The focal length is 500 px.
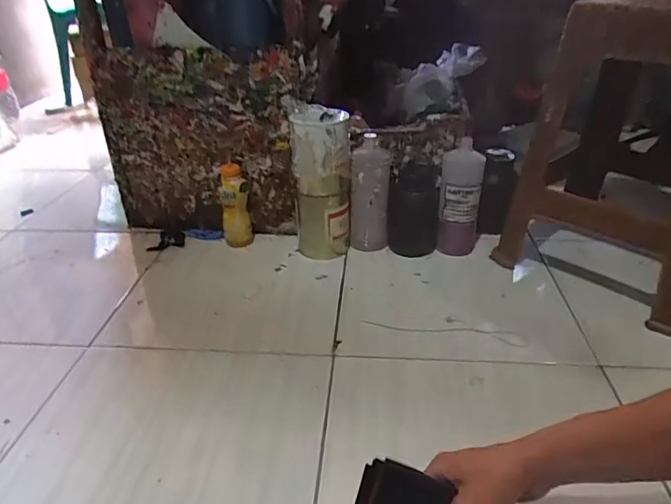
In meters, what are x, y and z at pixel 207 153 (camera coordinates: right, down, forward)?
(-0.263, -0.203, 1.040)

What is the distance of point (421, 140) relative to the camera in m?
1.01

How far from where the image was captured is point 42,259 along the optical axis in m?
1.04

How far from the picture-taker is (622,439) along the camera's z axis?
0.42m

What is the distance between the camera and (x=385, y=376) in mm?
752

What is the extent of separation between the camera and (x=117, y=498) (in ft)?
1.94

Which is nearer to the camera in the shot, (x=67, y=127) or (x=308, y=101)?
(x=308, y=101)

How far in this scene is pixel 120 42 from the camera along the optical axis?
97.7 centimetres

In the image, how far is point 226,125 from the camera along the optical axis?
100.9cm

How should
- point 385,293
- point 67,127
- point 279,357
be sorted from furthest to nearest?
point 67,127 > point 385,293 > point 279,357

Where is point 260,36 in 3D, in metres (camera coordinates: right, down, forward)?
(-0.146, -0.420, 0.984)

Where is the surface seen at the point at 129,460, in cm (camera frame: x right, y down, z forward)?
(-25.1, 25.4, 61.4)

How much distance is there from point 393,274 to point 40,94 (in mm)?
2297

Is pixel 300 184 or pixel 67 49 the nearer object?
pixel 300 184

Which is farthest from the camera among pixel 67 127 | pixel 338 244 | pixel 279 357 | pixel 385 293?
pixel 67 127

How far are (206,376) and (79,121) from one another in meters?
1.89

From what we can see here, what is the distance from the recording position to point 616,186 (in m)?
1.13

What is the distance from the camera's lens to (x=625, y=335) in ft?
2.64

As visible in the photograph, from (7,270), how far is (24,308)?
0.08 m

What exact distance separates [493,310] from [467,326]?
7.3 cm

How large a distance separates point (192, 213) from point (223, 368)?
1.548 ft

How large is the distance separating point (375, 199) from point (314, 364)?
37.8 centimetres
